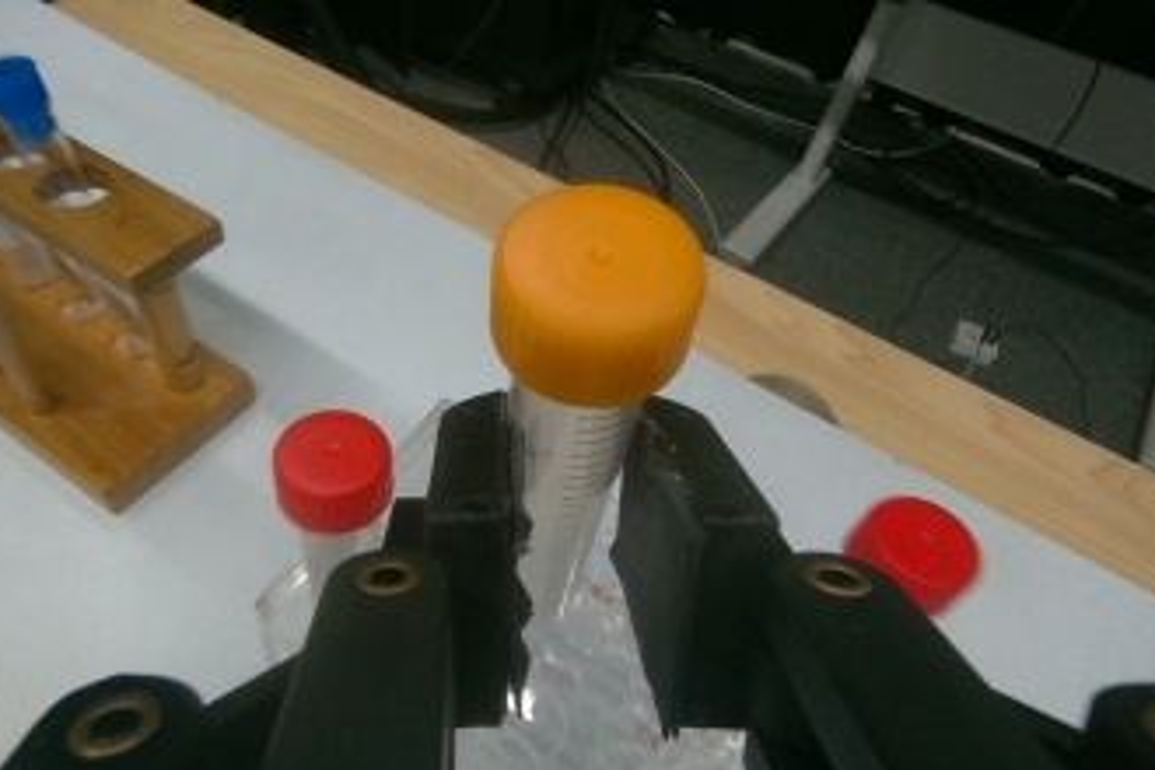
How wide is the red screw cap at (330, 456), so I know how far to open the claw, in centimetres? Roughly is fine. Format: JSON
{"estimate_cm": 2}

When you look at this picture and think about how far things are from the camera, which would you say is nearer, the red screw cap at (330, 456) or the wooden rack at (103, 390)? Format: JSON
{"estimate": "red screw cap"}

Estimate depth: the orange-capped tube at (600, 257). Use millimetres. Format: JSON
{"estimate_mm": 70}

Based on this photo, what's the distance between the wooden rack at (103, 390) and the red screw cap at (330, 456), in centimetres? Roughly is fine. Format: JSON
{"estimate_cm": 18}

